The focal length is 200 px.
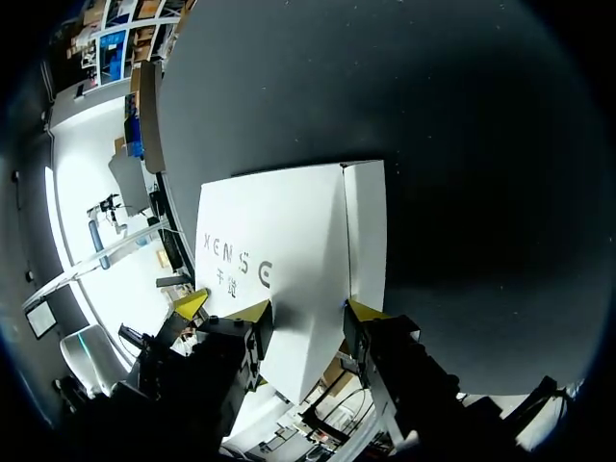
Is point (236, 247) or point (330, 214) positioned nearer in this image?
point (330, 214)

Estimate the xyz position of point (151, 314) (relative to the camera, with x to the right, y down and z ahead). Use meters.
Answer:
(-2.581, 1.344, 2.338)

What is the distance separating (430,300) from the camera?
0.114m

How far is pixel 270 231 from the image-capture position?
12.1 cm

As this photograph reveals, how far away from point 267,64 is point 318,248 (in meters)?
0.163

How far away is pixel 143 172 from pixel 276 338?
109.34 inches

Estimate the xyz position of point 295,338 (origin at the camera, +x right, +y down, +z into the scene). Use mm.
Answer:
(-9, 63, 108)

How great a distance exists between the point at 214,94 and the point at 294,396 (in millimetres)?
331

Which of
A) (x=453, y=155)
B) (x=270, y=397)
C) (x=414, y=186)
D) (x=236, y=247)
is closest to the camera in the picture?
(x=453, y=155)

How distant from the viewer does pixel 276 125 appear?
15.1 centimetres

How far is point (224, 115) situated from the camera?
7.77 inches

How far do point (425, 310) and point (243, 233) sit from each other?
14.3 centimetres

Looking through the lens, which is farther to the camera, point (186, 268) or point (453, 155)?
point (186, 268)

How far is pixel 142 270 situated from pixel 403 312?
3.556 m

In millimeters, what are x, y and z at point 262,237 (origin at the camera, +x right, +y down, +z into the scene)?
(-31, 4, 126)

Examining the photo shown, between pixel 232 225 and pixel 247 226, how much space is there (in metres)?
0.024

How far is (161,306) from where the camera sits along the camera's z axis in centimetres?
245.5

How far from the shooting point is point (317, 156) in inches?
5.39

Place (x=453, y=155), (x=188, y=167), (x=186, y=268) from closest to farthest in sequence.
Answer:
(x=453, y=155) < (x=188, y=167) < (x=186, y=268)

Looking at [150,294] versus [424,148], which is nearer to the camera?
[424,148]

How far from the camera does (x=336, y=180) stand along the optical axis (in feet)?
0.303

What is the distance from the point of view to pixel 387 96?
0.088m

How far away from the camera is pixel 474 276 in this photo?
0.290 feet
